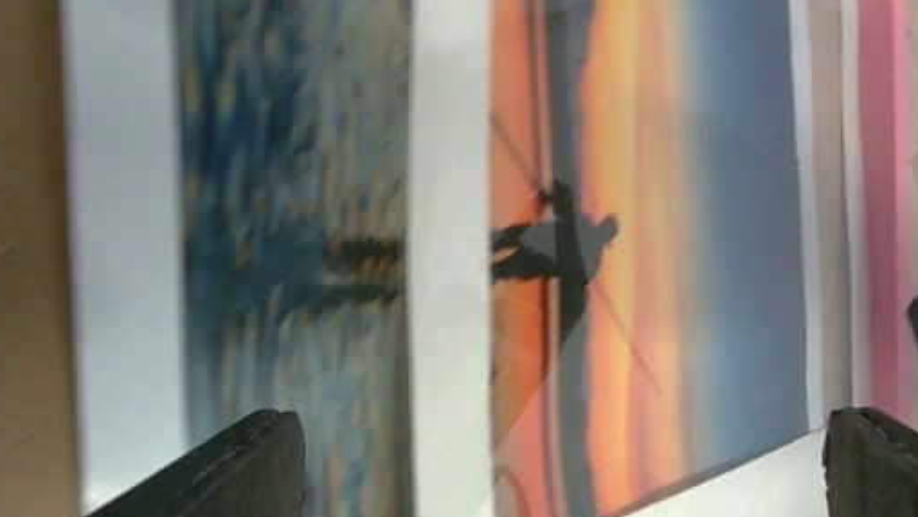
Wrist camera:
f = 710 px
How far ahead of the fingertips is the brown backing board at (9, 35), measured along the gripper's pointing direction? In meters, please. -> approximately 0.040 m
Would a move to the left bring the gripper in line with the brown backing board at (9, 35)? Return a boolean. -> true
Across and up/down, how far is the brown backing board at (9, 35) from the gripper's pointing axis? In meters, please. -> 0.089 m to the left, 0.047 m up
